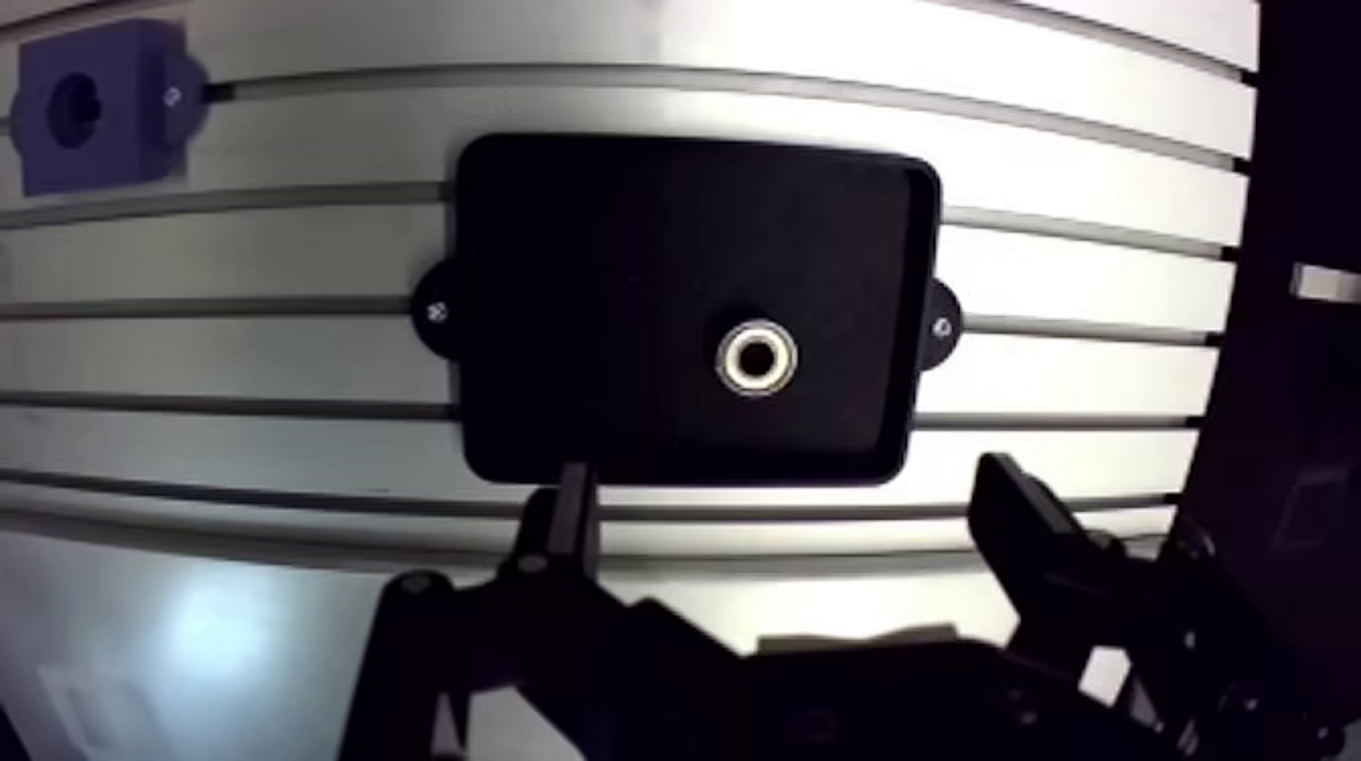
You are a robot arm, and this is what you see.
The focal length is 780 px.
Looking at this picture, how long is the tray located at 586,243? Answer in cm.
22.1 centimetres

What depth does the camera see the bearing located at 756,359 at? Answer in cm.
33.5 centimetres

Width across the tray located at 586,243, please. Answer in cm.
15.1 centimetres

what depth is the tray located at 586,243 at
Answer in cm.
31.8 centimetres

